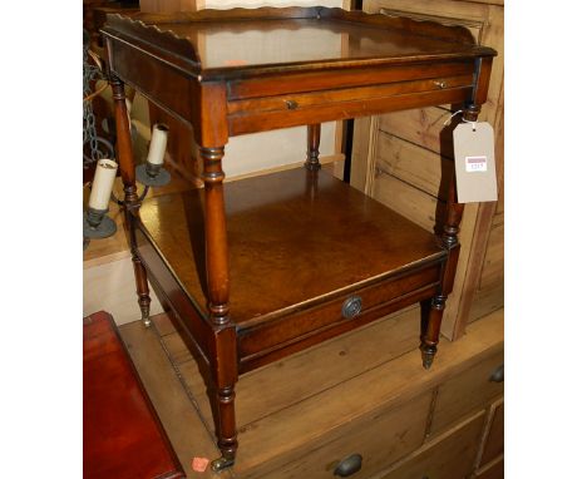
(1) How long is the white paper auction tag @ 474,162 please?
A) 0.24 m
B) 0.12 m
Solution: B
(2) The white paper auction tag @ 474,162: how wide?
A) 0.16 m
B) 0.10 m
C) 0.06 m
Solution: C
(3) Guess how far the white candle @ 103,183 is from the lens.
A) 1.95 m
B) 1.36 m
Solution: B
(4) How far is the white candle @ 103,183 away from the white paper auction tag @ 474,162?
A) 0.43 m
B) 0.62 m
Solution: B
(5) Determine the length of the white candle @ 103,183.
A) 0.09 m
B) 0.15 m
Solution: A
